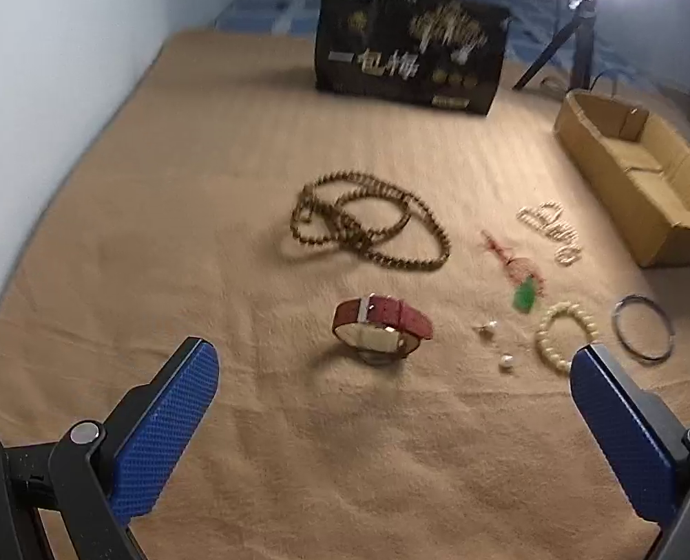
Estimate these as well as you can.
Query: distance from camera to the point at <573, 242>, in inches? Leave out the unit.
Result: 14.3
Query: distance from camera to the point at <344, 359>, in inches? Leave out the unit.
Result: 11.4
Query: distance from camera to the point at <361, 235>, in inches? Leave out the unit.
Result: 13.7
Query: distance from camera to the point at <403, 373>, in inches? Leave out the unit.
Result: 11.2
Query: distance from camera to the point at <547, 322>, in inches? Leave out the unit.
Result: 12.1
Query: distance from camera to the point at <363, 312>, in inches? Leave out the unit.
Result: 10.1
